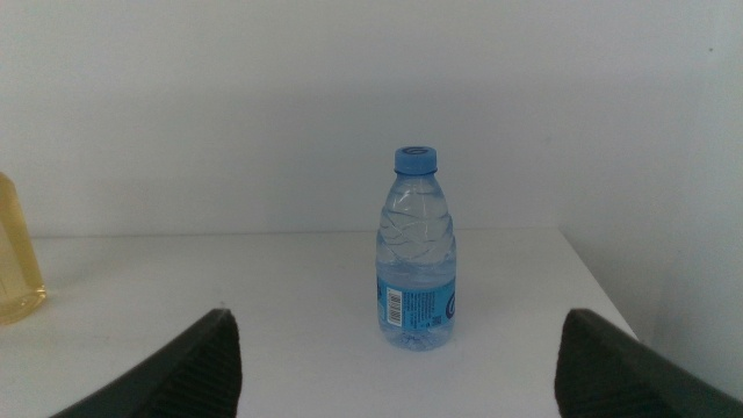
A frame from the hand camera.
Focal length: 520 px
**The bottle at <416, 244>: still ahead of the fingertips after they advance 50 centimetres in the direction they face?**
no

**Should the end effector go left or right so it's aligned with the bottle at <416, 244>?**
right

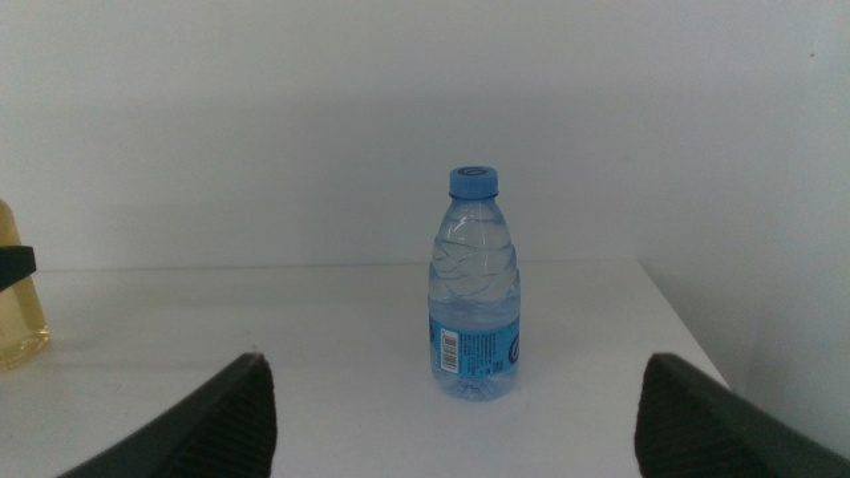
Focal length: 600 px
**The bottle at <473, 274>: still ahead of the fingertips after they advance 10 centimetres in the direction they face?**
yes

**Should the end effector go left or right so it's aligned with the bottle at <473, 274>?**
right

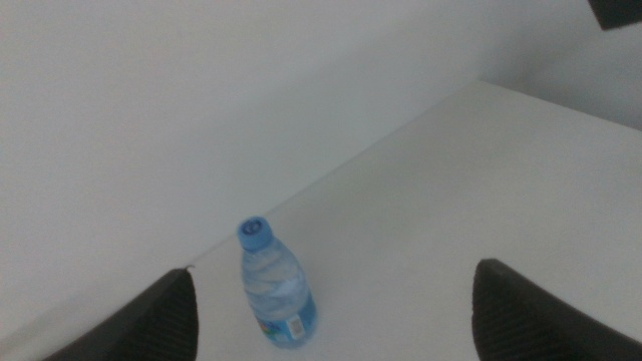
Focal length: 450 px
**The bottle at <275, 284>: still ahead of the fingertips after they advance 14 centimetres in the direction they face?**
yes

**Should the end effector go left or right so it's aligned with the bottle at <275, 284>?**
left

